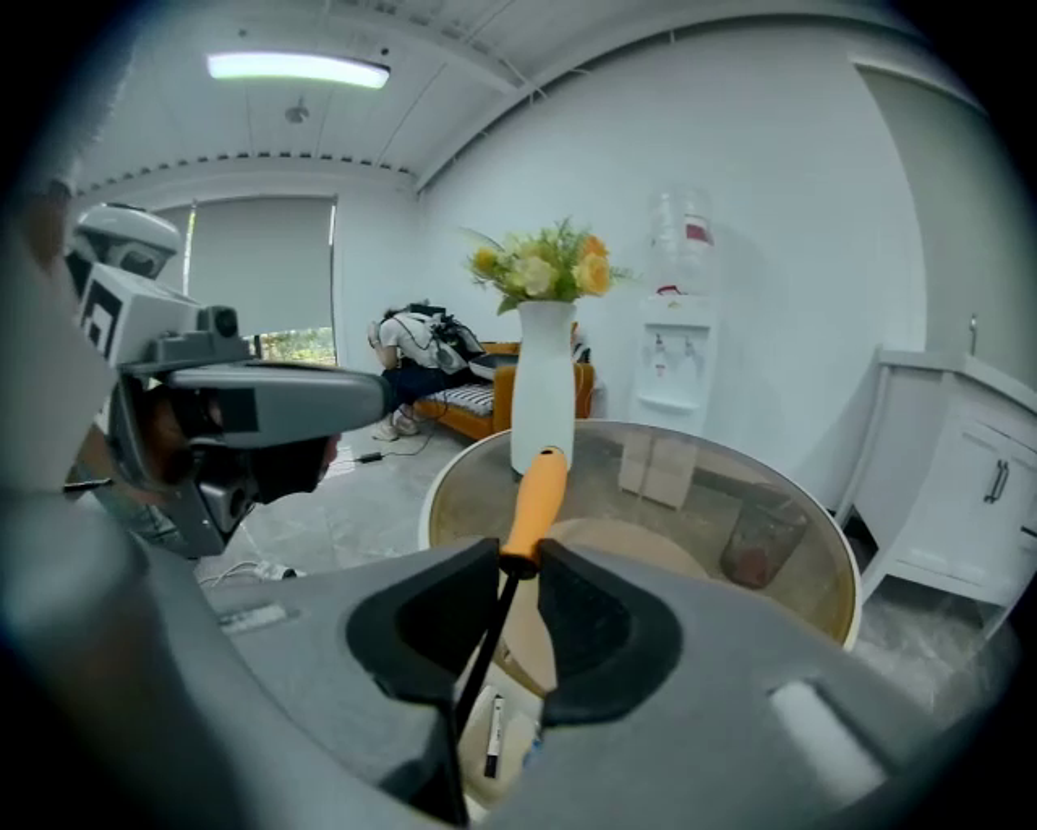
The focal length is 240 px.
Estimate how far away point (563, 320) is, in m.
0.29
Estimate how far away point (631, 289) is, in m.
1.17
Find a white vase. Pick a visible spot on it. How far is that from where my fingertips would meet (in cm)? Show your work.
Where the fingertips would meet: pixel (506, 530), depth ≈ 10.7 cm
White vase: pixel (545, 388), depth ≈ 31.1 cm
Forward = object depth − fingertip depth = 31.1 − 10.7 = 20.4 cm
Right of the fingertips ≈ 3.7 cm
Down from the fingertips ≈ -8.8 cm
Total distance = √(forward² + right² + down²) = √(20.4² + 3.7² + (-8.8)²) = 22.5 cm
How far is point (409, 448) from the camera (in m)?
1.53
